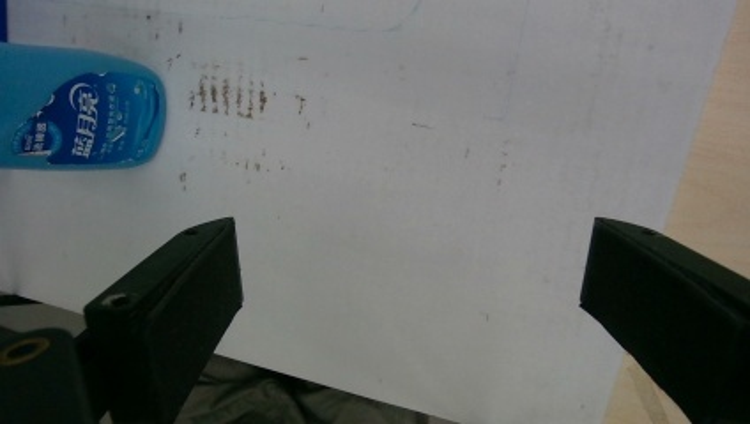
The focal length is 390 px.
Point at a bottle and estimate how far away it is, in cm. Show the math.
Location: (82, 98)
Opposite edges: (83, 52), (83, 168)
Size in the image = 168 - 52 = 116 px
Physical size ≈ 8.1 cm
Distance from the camera = focal length · physical size / size in the image = 390 · 8.1 / 116 = 27.2 cm
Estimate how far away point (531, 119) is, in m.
0.273
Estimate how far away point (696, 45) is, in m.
0.245
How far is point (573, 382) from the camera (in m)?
0.295
